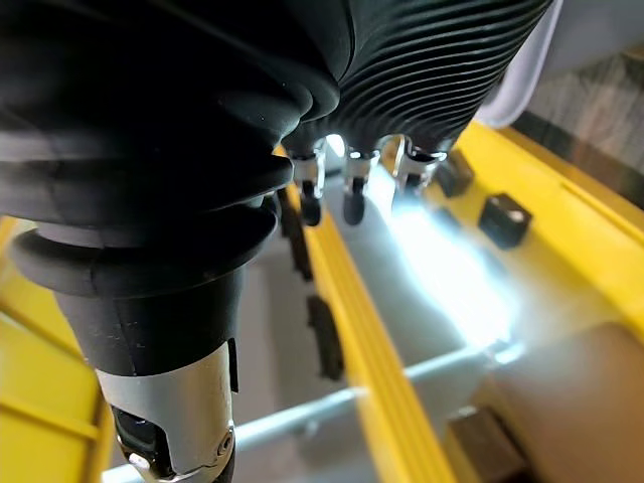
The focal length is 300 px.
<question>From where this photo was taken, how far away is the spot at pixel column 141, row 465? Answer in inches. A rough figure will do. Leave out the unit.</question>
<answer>3</answer>
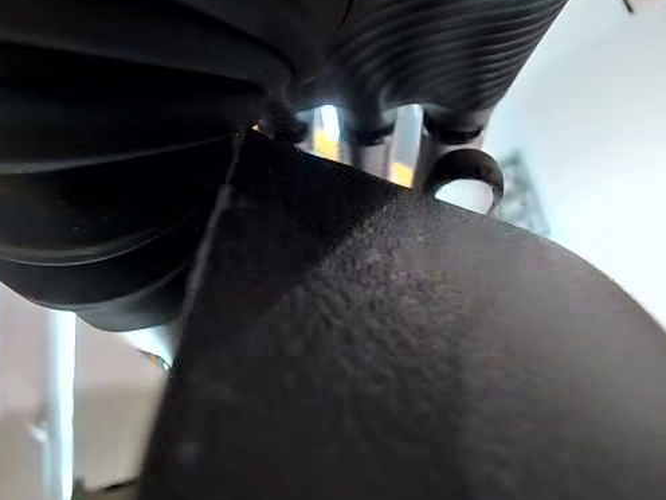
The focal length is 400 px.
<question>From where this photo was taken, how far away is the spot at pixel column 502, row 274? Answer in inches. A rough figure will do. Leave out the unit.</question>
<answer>3</answer>
